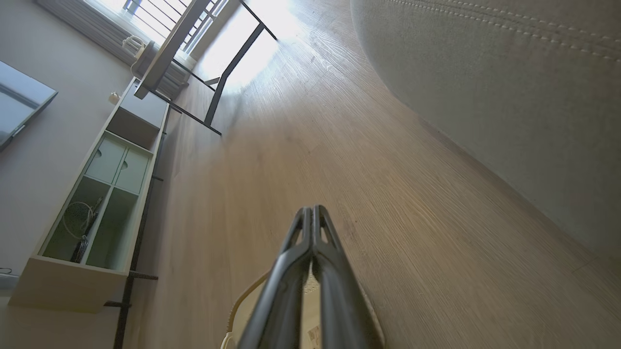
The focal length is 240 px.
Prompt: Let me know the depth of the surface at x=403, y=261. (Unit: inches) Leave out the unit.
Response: 18.1

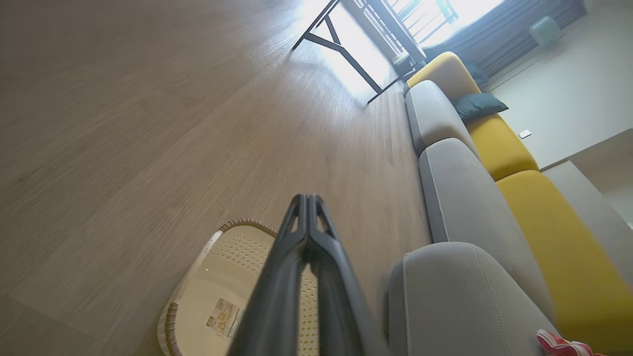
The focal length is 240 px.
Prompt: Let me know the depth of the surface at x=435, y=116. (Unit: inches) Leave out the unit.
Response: 73.9

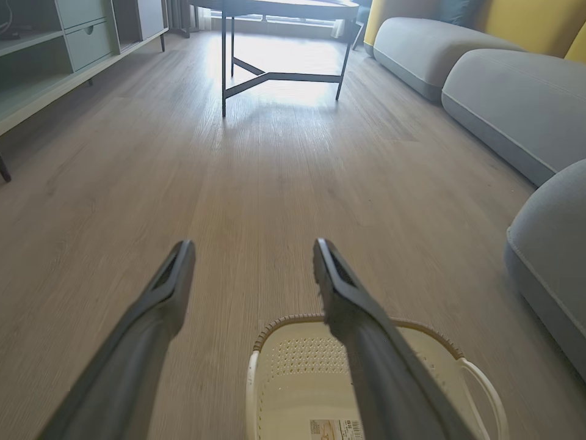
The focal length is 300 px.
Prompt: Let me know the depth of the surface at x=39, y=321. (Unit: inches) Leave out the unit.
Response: 21.1

